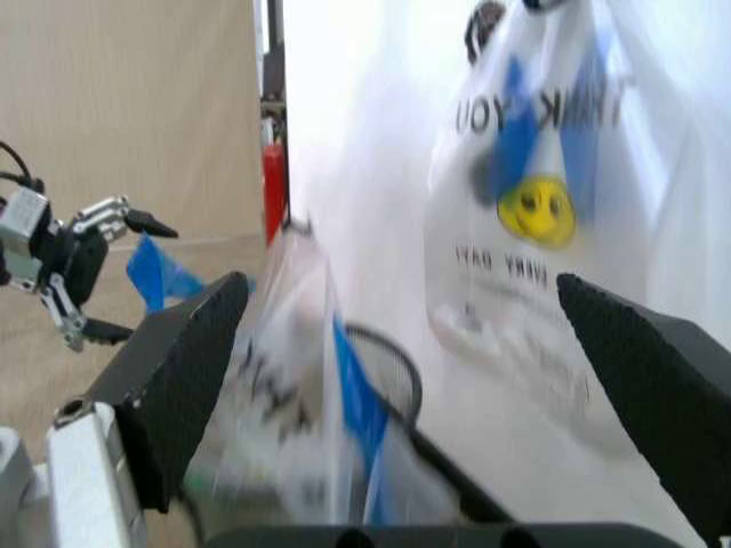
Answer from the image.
How far does the camera sit from point (x=584, y=372) (inches)? Number only.
15.7

Please estimate how far point (x=587, y=236) lies from point (x=149, y=77). Answer in inches. Number only.
88.2

Does point (x=223, y=98) or point (x=433, y=368) sit farther from the camera?
point (x=223, y=98)

Point (x=433, y=368) is how far from point (x=223, y=98) (inches)? Number only.
79.4

Depth estimate for point (x=555, y=188), please. Answer in inches. Number only.
15.9

At what distance from the camera does point (x=149, y=77) appear (inches)? Number only.
77.6

What's the distance from my viewpoint to point (x=384, y=328) (inches)? Number only.
29.0

How far is point (x=587, y=236) from me, looking through this camera (inches)? Number only.
15.1

